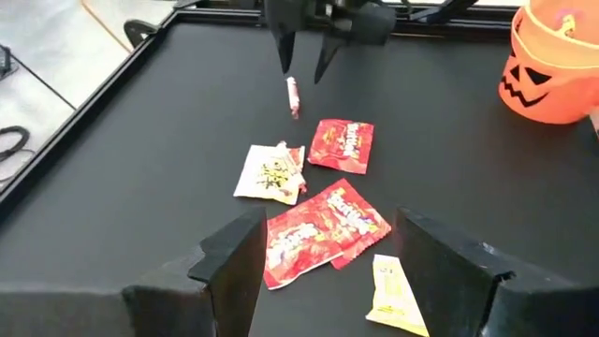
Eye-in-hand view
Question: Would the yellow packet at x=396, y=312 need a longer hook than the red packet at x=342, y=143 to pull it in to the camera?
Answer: no

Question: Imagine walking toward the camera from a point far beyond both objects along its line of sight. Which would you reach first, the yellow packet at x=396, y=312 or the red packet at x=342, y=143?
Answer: the red packet

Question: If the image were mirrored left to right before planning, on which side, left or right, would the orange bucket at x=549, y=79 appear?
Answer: left

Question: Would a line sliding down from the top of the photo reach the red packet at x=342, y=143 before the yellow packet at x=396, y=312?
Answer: yes

